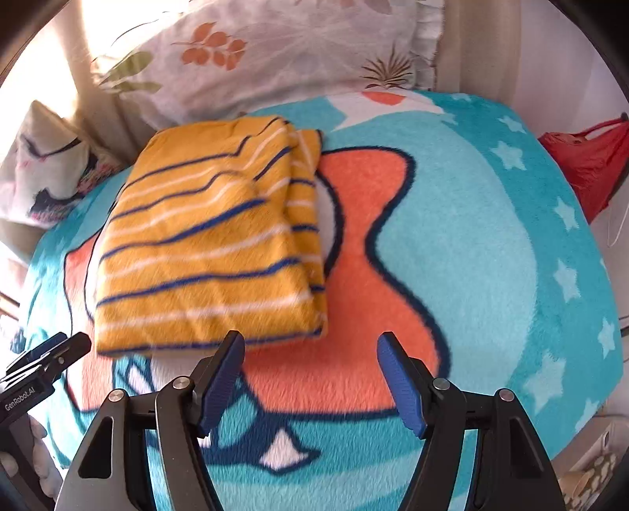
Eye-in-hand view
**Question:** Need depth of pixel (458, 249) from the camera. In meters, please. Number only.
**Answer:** 0.169

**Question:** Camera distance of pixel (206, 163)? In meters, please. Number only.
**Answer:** 0.179

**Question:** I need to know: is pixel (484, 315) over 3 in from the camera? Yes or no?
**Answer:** Yes

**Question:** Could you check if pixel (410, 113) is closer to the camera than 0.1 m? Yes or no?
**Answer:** No

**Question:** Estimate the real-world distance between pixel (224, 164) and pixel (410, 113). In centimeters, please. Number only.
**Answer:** 23.5

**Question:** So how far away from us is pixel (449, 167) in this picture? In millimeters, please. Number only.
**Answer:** 199

